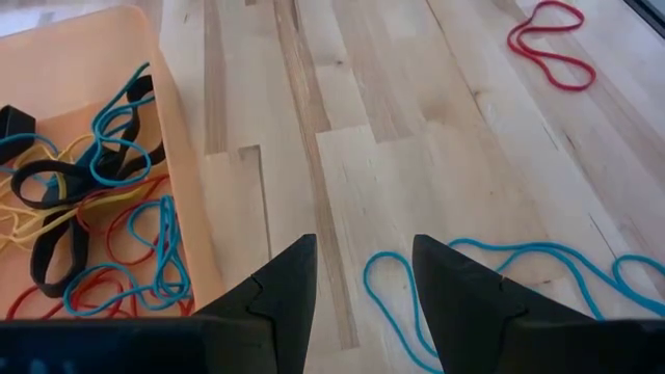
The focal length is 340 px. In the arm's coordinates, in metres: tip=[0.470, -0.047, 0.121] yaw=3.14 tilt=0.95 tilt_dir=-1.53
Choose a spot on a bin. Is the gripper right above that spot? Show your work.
Bin: pixel (88, 178)
Spot straight below the gripper: (363, 323)
Gap right in the image ~ -0.181 m
Gap up in the image ~ 0.088 m
Image right, in the arm's axes = (cos(yaw), sin(yaw)) = (cos(3.14), sin(3.14)) = (-1.000, 0.002)
Image up, in the arm's axes = (-sin(yaw), cos(yaw)) = (-0.002, -1.000)
Move = gap right * image right + gap up * image up = -0.181 * (-1.000, 0.002) + 0.088 * (-0.002, -1.000) = (0.181, -0.088) m
New position = tip + move = (0.470, -0.047) + (0.181, -0.088) = (0.651, -0.135) m
Length of the move = sqrt(0.181**2 + (-0.088)**2) = 0.201 m
Lined up (within 0.02 m)? 0.201 >= 0.02, so no
